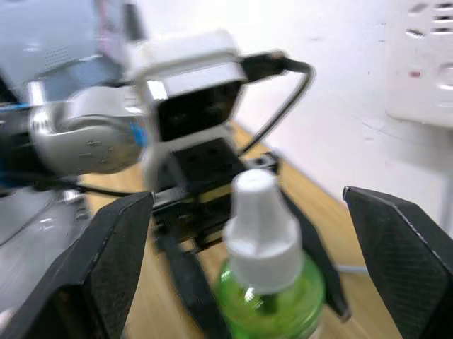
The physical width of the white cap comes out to 3 cm.
